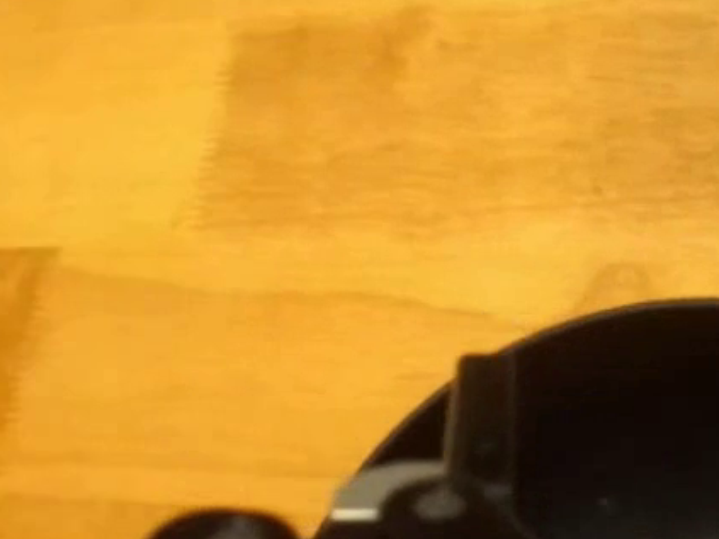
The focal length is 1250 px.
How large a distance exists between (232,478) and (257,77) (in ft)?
0.430

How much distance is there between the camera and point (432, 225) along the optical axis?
1.209 ft

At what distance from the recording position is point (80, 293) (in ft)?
1.367

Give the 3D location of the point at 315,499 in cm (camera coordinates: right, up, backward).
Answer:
(-1.2, -6.5, -35.4)

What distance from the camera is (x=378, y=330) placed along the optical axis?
1.196 feet

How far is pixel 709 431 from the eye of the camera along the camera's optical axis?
27.7 centimetres

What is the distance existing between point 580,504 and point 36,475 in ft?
0.607

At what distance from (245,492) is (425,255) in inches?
3.38

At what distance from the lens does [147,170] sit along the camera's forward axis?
0.421m

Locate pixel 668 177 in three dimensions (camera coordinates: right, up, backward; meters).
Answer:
(0.086, 0.026, -0.340)

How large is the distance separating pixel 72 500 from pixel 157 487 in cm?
3.0

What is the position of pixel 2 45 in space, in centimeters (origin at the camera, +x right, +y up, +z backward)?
(-12.3, 7.8, -46.5)

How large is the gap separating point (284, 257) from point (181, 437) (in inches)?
2.45

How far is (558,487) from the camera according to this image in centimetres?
29.3

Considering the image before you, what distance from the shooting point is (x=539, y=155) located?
361 millimetres

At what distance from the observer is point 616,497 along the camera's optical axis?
0.294 metres

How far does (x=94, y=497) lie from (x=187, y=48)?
15.0 cm

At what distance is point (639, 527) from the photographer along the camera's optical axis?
296 mm
